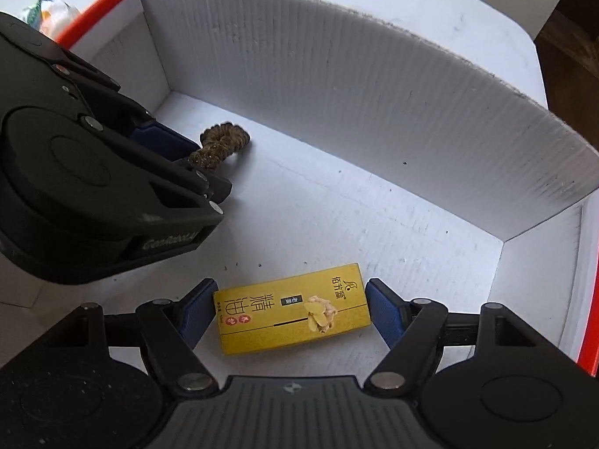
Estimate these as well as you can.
Query: The white cardboard box at pixel [391, 156] won't move. To reach it, does the small yellow carton at pixel [313, 307] go up or down in the image?
Result: up
Query: Which way sideways should the white cardboard box at pixel [391, 156] move so that it sits halfway across the photo horizontally?
Result: left
Query: Would the small yellow carton at pixel [313, 307] be too wide for fingers opened to 1.3 cm? Return a boolean.
Result: True
